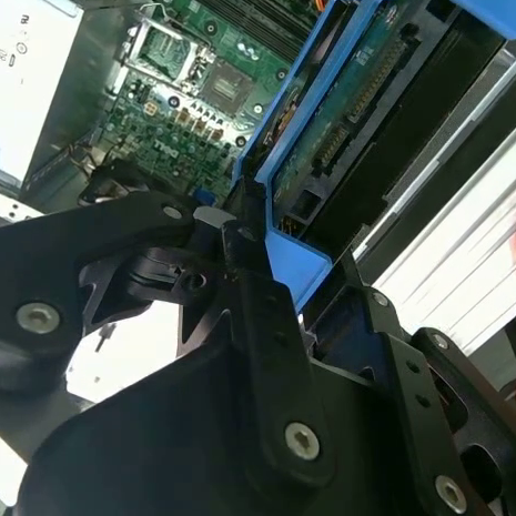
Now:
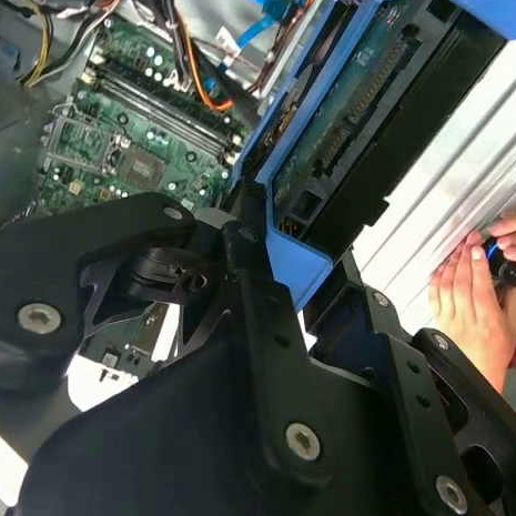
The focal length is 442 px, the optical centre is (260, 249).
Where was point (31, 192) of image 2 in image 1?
[97, 117]
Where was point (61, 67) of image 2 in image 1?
out of view
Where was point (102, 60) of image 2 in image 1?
out of view
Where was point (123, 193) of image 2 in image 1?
[203, 116]
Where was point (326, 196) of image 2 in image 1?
moved
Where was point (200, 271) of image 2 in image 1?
moved
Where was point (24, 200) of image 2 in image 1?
[89, 126]
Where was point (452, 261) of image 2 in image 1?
out of view
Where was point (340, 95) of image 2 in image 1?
moved
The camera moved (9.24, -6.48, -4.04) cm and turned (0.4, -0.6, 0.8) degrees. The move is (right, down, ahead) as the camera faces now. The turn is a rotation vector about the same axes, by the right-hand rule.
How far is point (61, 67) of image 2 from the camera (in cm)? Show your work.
Match in image 1: out of view, so can't triangulate
Depth ≈ 40.2 cm
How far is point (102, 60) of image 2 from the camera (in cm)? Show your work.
Match in image 1: out of view, so can't triangulate
Depth ≈ 38.7 cm
